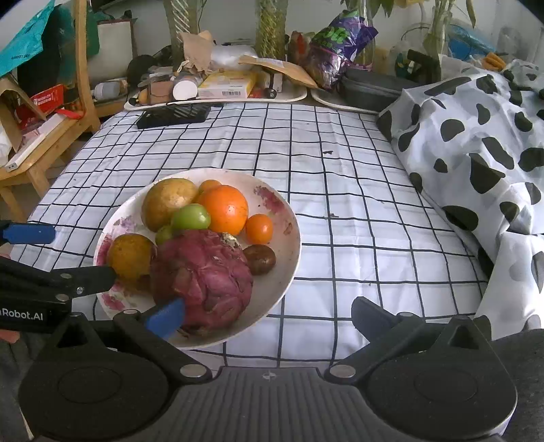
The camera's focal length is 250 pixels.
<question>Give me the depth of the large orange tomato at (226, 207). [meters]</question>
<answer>The depth is 0.226 m.</answer>
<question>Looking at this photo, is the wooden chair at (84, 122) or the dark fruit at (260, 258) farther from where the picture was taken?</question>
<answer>The wooden chair.</answer>
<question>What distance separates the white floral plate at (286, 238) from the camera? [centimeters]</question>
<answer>24.1 cm or so.</answer>
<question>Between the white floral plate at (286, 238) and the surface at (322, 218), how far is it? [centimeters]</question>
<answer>Approximately 6.6 cm.</answer>
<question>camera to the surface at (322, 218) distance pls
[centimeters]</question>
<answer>28.4 cm, roughly.</answer>
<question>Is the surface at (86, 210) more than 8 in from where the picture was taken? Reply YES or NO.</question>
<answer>YES</answer>
